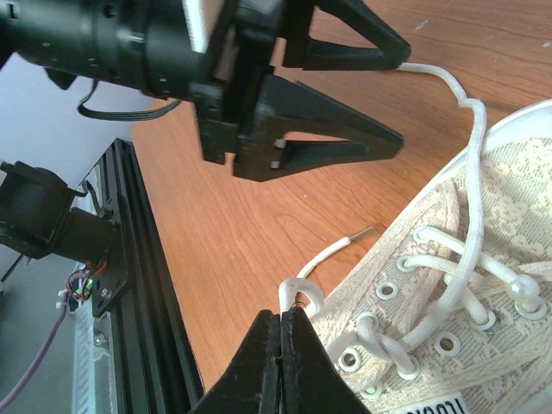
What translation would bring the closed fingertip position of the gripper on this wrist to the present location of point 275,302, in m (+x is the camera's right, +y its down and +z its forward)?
(-0.002, 0.036, 0.150)

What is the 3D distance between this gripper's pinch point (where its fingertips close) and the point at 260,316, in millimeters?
16

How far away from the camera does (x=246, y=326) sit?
0.826 feet

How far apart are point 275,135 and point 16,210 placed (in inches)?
13.10

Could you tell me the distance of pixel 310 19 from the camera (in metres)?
0.191

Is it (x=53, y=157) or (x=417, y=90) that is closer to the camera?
(x=417, y=90)

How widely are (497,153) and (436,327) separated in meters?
0.078

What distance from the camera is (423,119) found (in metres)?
0.235

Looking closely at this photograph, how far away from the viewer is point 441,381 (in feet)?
0.379

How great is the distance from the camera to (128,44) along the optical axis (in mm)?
155

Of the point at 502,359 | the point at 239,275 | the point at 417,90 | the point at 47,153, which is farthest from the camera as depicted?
the point at 47,153

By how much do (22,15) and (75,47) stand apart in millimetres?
25

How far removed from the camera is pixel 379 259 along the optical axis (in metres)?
0.151

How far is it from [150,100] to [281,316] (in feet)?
2.173

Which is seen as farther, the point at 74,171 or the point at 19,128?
the point at 74,171

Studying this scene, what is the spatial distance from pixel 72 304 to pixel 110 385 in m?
0.177

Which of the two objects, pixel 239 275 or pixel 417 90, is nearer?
pixel 417 90

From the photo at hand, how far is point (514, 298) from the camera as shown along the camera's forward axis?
115 mm

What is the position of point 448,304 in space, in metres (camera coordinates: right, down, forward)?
(0.064, 0.037, 0.126)

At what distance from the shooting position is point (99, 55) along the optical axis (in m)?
0.161

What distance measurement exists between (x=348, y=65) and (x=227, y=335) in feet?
0.694

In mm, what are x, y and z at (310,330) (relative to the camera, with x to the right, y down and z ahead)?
(8, 27, 74)

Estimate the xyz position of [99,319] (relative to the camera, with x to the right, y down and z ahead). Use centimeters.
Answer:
(-20.6, 13.2, 39.0)

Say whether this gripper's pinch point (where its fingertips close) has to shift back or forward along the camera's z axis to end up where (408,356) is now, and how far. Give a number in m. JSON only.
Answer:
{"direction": "forward", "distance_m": 0.028}

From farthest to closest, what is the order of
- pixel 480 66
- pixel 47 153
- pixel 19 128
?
pixel 47 153
pixel 19 128
pixel 480 66

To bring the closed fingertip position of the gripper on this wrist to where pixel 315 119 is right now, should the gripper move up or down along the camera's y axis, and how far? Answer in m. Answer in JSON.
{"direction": "up", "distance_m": 0.071}

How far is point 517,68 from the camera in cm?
20.7
